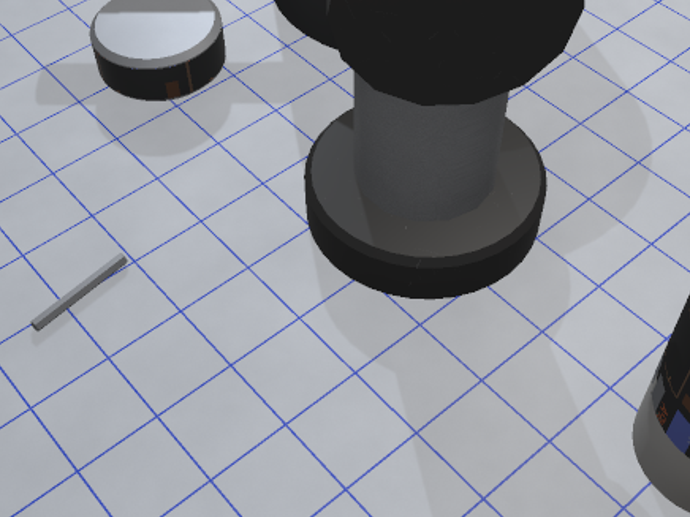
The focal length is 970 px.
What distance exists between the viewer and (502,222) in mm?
511

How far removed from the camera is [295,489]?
45.5cm

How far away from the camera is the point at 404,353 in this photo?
0.50m

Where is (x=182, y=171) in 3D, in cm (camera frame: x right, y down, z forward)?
(-9.8, -5.3, 58.5)

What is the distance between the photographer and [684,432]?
0.41m

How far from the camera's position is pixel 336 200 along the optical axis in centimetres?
52.2

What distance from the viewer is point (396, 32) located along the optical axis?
1.293ft

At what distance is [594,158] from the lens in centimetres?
58.8

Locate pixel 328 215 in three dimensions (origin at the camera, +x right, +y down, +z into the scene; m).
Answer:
(-0.009, -0.023, 0.516)

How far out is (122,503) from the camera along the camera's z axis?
0.45 m

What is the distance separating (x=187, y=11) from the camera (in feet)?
2.06

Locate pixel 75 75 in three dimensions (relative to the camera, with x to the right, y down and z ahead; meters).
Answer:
(-0.179, -0.122, 0.642)
